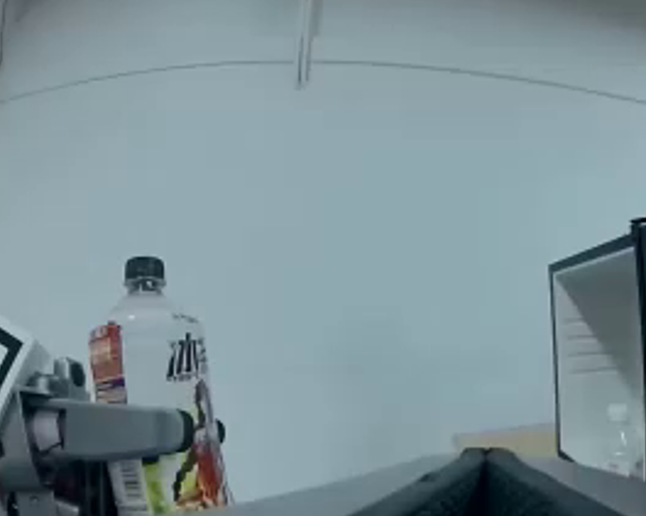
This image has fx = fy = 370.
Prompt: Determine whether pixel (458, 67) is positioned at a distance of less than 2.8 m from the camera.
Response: yes

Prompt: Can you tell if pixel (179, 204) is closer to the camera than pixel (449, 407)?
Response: no

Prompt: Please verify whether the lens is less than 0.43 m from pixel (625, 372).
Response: no

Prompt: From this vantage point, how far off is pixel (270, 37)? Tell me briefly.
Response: The range from the camera to pixel (270, 37) is 1.51 m.

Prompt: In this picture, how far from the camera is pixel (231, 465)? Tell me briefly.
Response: Seen from the camera, pixel (231, 465) lies at a depth of 1.27 m.

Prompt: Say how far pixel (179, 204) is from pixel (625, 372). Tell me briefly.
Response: Taking depth into account, pixel (179, 204) and pixel (625, 372) are 1.52 m apart.

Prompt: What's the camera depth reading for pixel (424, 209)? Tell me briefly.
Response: Pixel (424, 209) lies at roughly 1.30 m from the camera.

